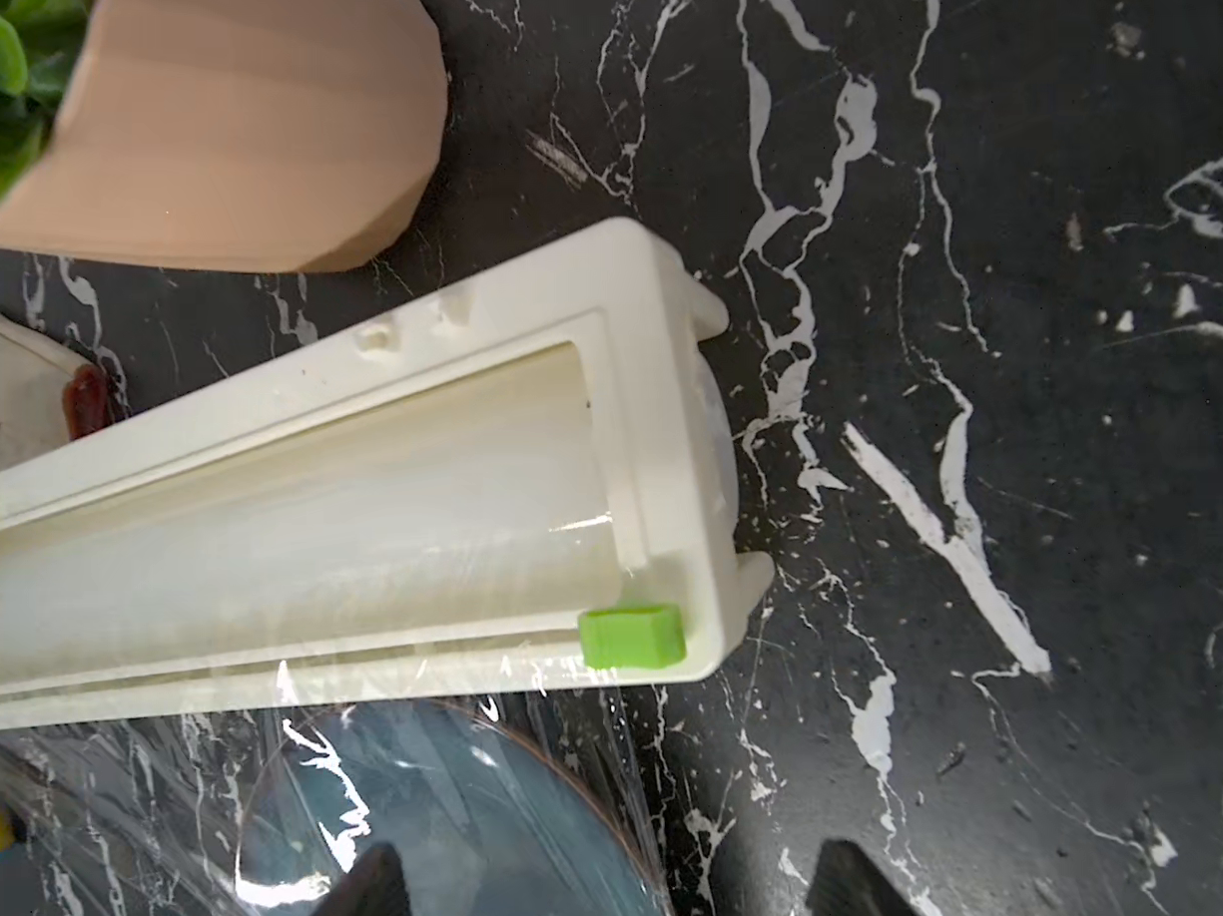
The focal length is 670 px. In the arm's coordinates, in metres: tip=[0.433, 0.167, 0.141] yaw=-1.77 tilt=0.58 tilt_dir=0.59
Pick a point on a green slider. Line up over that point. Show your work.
Green slider: at (629, 637)
Going straight down, the gripper lands at: (791, 645)
Offset right in the image ≈ -0.016 m
Offset up in the image ≈ 0.020 m
Image right, in the arm's axes = (cos(yaw), sin(yaw)) = (cos(-1.77), sin(-1.77)) = (-0.198, -0.980)
Image up, in the arm's axes = (-sin(yaw), cos(yaw)) = (0.980, -0.198)
Move = offset right · image right + offset up · image up = -0.016 · (-0.198, -0.980) + 0.020 · (0.980, -0.198) = (0.023, 0.012) m
Goal = tip + move = (0.433, 0.167) + (0.023, 0.012) = (0.456, 0.179) m
Distance to move = √(0.023² + 0.012²) = 0.026 m
Lined up to begin with (within 0.02 m)? 0.026 ≥ 0.02, so no
